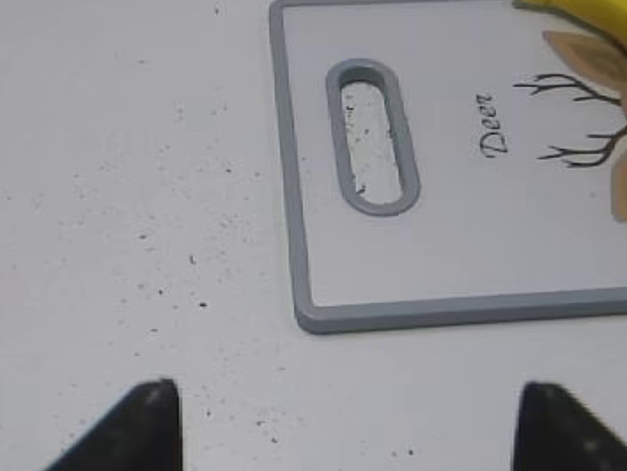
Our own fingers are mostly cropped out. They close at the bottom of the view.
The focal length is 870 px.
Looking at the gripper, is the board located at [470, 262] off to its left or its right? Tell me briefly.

Going by the photo, right.

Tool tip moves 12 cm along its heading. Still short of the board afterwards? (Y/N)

Y

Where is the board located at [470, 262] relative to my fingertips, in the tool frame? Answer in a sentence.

Shift 6.1 cm right, 9.0 cm down and 27.3 cm forward.

